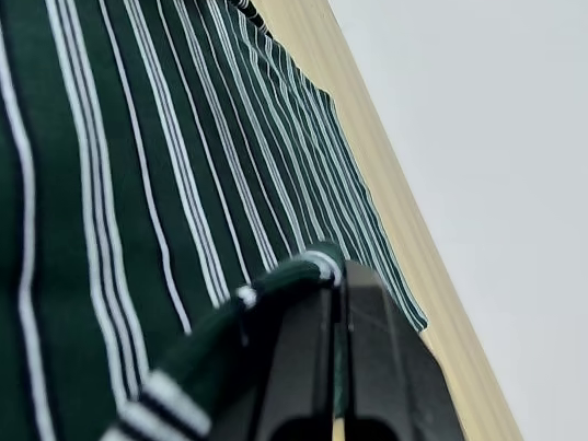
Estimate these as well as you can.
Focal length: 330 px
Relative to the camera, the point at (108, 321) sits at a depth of 12.5 cm.
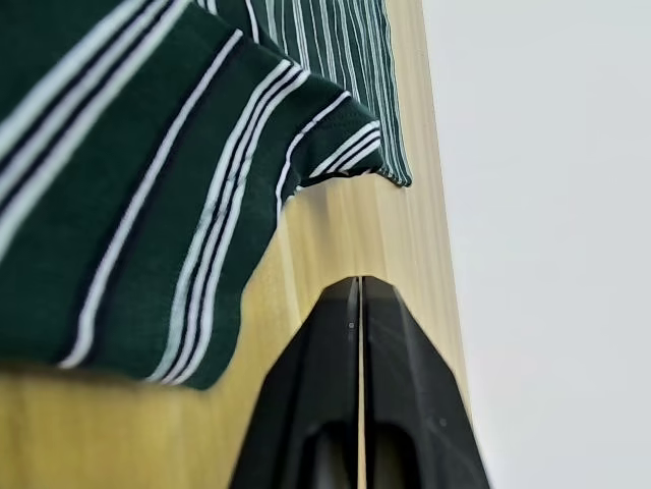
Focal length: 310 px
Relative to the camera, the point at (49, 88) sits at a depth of 7.8 cm.
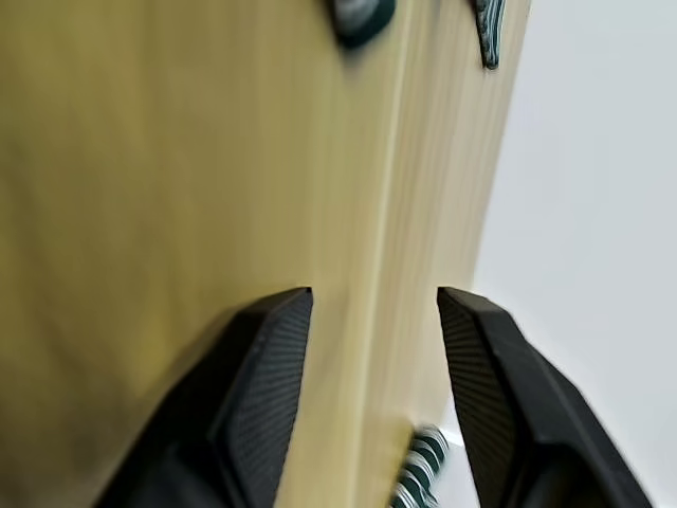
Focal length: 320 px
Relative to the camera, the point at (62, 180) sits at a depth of 5.0 cm.
